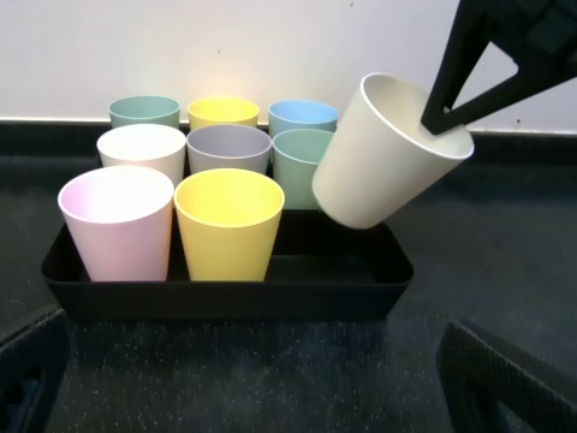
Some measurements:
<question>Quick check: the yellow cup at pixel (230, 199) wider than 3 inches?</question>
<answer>no</answer>
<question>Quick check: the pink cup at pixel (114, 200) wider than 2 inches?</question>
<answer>yes</answer>
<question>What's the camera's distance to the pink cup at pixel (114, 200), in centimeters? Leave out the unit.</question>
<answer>28.6</answer>
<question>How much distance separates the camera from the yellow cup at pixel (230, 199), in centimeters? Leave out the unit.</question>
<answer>29.7</answer>
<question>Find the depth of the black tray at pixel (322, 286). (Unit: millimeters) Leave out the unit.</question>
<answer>259</answer>
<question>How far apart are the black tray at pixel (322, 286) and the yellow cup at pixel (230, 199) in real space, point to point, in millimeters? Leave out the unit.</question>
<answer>94</answer>
